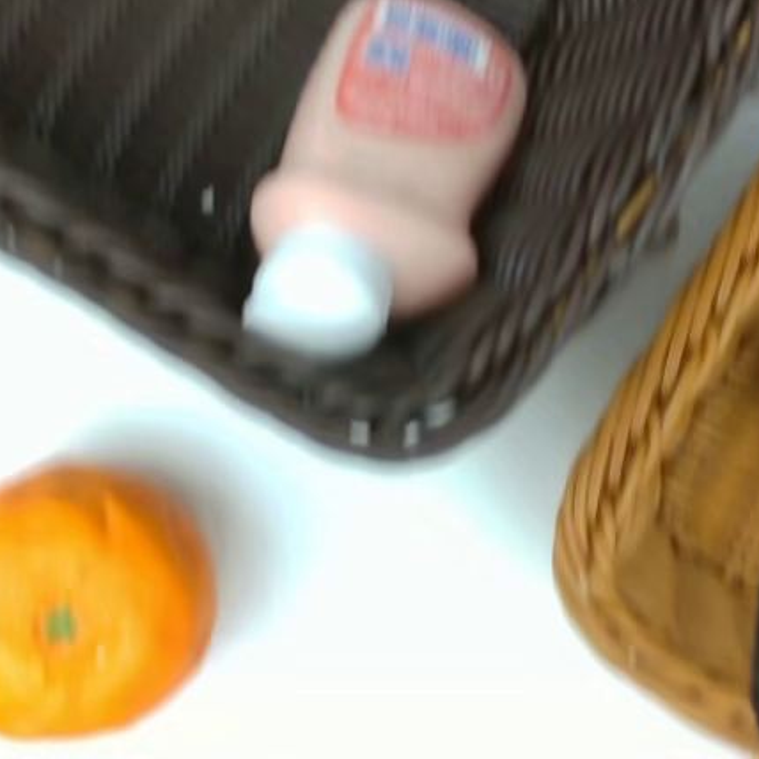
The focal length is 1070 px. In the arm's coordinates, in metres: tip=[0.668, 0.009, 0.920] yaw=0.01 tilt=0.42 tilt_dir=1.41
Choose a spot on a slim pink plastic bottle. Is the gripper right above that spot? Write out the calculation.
Slim pink plastic bottle: pixel (412, 101)
Spot straight below the gripper: (260, 457)
Gap right in the image ≈ 0.036 m
Gap up in the image ≈ 0.093 m
Image right, in the arm's axes = (cos(yaw), sin(yaw)) = (cos(0.01), sin(0.01)) = (1.000, 0.010)
Image up, in the arm's axes = (-sin(yaw), cos(yaw)) = (-0.010, 1.000)
Move = gap right · image right + gap up · image up = 0.036 · (1.000, 0.010) + 0.093 · (-0.010, 1.000) = (0.035, 0.093) m
New position = tip + move = (0.668, 0.009) + (0.035, 0.093) = (0.703, 0.102) m
Distance to move = √(0.035² + 0.093²) = 0.099 m
Lined up (within 0.02 m)? 0.099 ≥ 0.02, so no
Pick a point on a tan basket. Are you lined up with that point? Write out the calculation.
Tan basket: pixel (683, 488)
Spot straight below the gripper: (260, 457)
Gap right in the image ≈ 0.115 m
Gap up in the image ≈ -0.007 m
Image right, in the arm's axes = (cos(yaw), sin(yaw)) = (cos(0.01), sin(0.01)) = (1.000, 0.010)
Image up, in the arm's axes = (-sin(yaw), cos(yaw)) = (-0.010, 1.000)
Move = gap right · image right + gap up · image up = 0.115 · (1.000, 0.010) + (-0.007) · (-0.010, 1.000) = (0.115, -0.006) m
New position = tip + move = (0.668, 0.009) + (0.115, -0.006) = (0.783, 0.003) m
Distance to move = √(0.115² + (-0.006)²) = 0.115 m
Lined up (within 0.02 m)? 0.115 ≥ 0.02, so no
